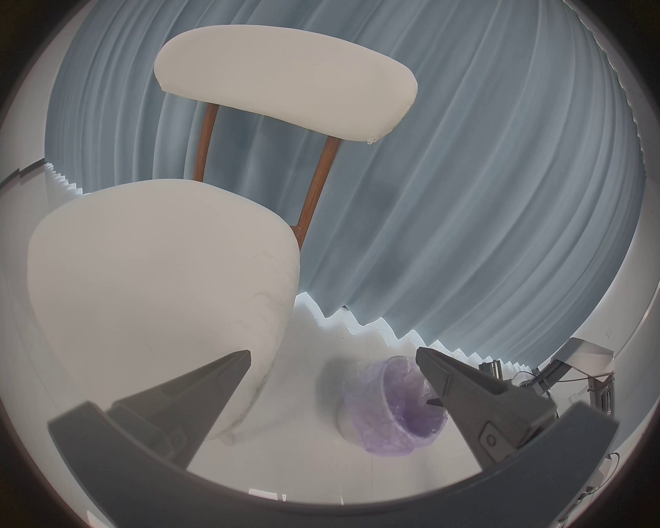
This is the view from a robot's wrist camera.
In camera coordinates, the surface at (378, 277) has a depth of 65.6 cm.
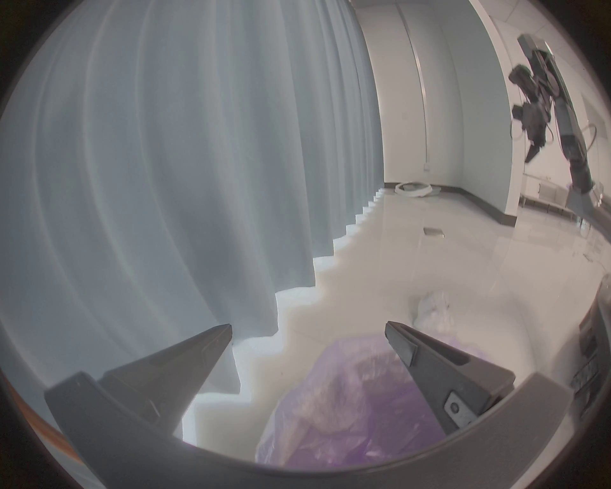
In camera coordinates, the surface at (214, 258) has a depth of 26.1 cm.
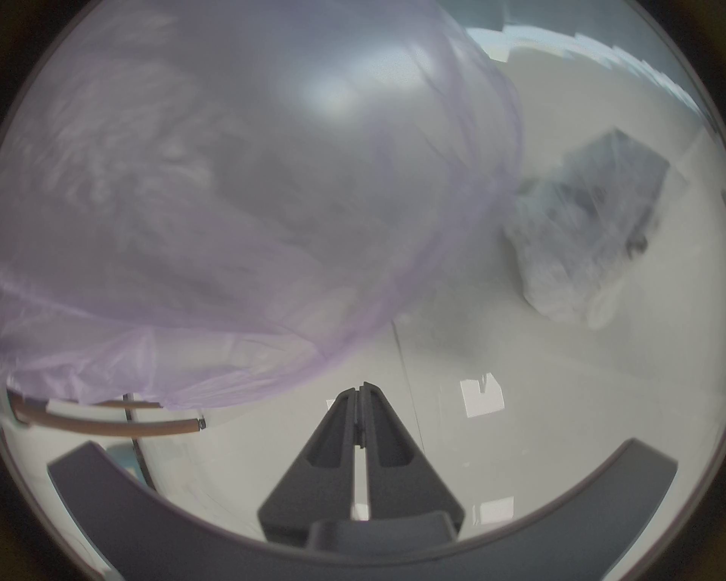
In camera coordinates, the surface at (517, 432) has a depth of 9.4 cm.
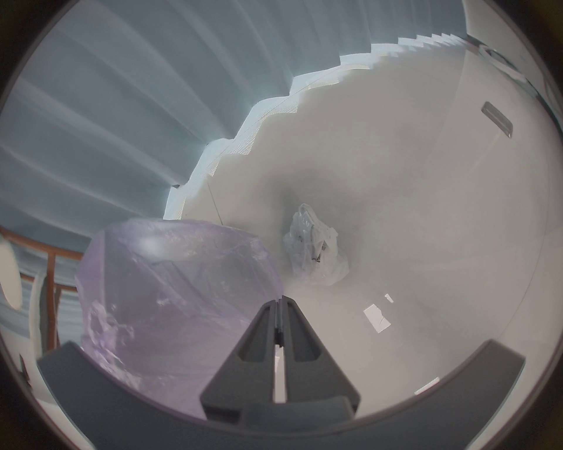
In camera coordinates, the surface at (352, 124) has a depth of 26.3 cm.
